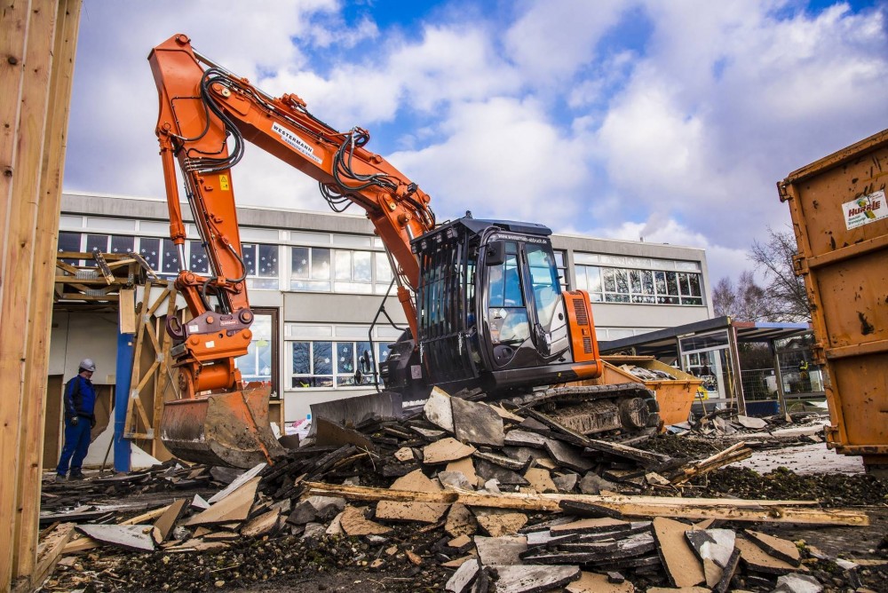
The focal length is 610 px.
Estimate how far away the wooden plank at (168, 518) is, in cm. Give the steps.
Endpoints: (184, 499), (157, 543)
Real span ~ 42.2 cm
Span in pixels = sqrt((184 - 157)**2 + (543 - 499)**2) = 52 px
Distance = focal length * real span / span in pixels = 610 * 42.2 / 52 = 495.0 cm
